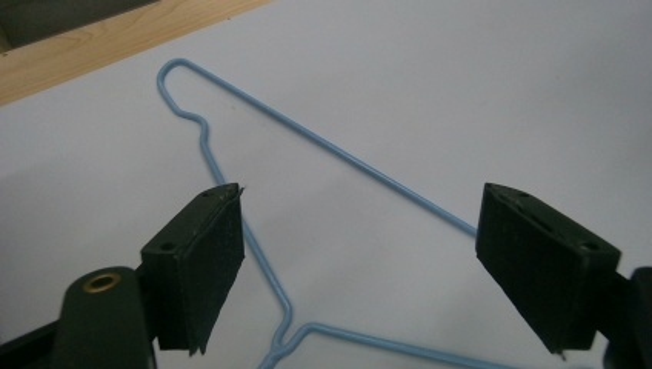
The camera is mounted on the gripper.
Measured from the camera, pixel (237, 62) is 26.9 centimetres away.
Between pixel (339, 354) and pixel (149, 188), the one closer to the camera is pixel (339, 354).
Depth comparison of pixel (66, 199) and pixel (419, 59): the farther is pixel (419, 59).
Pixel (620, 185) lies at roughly 22.3 centimetres from the camera.
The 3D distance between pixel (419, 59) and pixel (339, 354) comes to 23.4 centimetres.
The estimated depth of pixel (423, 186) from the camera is 21.6 centimetres.
